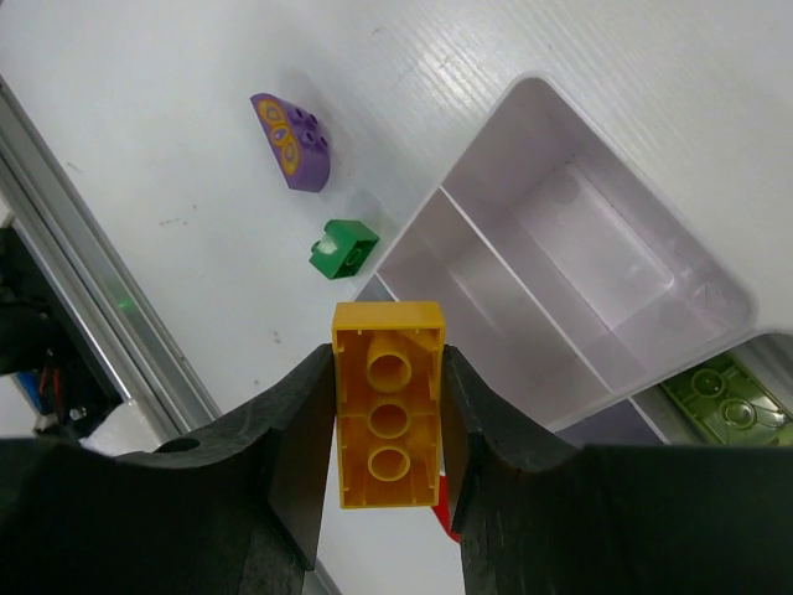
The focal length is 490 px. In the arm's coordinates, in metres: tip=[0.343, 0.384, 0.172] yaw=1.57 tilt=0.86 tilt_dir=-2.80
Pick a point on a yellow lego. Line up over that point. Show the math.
Yellow lego: at (387, 341)
Going straight down, the gripper lands at: (388, 356)
Offset right in the image ≈ 0.005 m
Offset up in the image ≈ 0.007 m
Image right, in the arm's axes = (cos(yaw), sin(yaw)) = (cos(1.57), sin(1.57)) = (0.001, 1.000)
Image up, in the arm's axes = (-sin(yaw), cos(yaw)) = (-1.000, 0.001)
Move = offset right × image right + offset up × image up = 0.005 × (0.001, 1.000) + 0.007 × (-1.000, 0.001) = (-0.007, 0.005) m
New position = tip + move = (0.343, 0.384) + (-0.007, 0.005) = (0.336, 0.389) m
Length of the move = √((-0.007)² + 0.005²) = 0.009 m
Lined up before the move (within 0.02 m)? 0.009 < 0.02, so yes
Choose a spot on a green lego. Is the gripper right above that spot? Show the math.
Green lego: at (345, 244)
Going straight down, the gripper lands at: (388, 356)
Offset right in the image ≈ -0.080 m
Offset up in the image ≈ 0.038 m
Image right, in the arm's axes = (cos(yaw), sin(yaw)) = (cos(1.57), sin(1.57)) = (0.001, 1.000)
Image up, in the arm's axes = (-sin(yaw), cos(yaw)) = (-1.000, 0.001)
Move = offset right × image right + offset up × image up = -0.080 × (0.001, 1.000) + 0.038 × (-1.000, 0.001) = (-0.038, -0.080) m
New position = tip + move = (0.343, 0.384) + (-0.038, -0.080) = (0.305, 0.304) m
Length of the move = √((-0.038)² + (-0.080)²) = 0.089 m
Lined up (within 0.02 m)? 0.089 ≥ 0.02, so no
